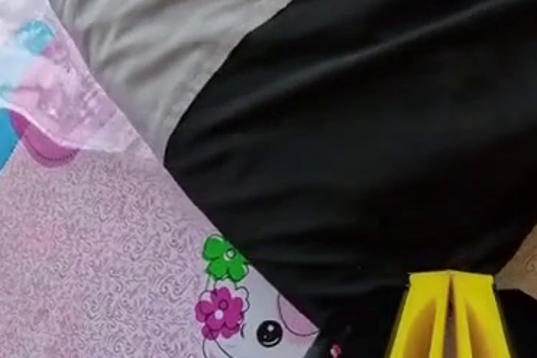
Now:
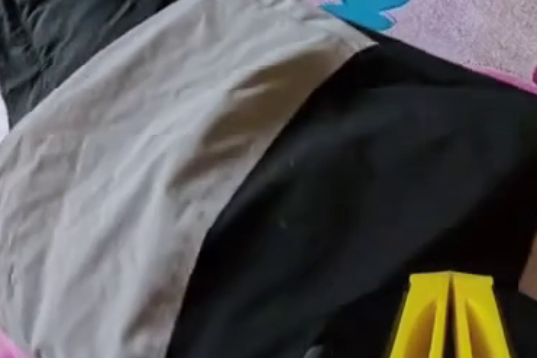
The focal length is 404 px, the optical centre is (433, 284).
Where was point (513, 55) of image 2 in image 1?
out of view
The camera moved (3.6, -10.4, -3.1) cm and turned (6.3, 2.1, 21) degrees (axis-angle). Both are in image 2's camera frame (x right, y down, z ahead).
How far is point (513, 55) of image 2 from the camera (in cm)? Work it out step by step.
In image 1: out of view, so can't triangulate
Estimated depth ≈ 34.1 cm
